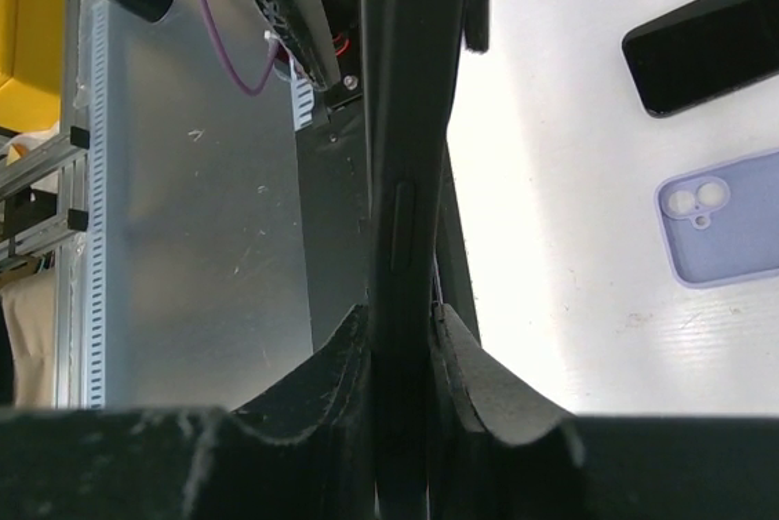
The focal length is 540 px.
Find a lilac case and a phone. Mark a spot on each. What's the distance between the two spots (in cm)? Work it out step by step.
Lilac case: at (763, 214), depth ≈ 33.0 cm
Phone: at (772, 21), depth ≈ 34.0 cm
Difference across the image ≈ 12.5 cm
Depth difference = 34.0 − 33.0 = 1.0 cm
Distance = √(difference across the image² + depth difference²) = √(12.5² + 1.0²) = 12.5 cm
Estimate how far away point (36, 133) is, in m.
2.14
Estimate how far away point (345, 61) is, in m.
0.51
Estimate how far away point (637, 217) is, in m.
0.37
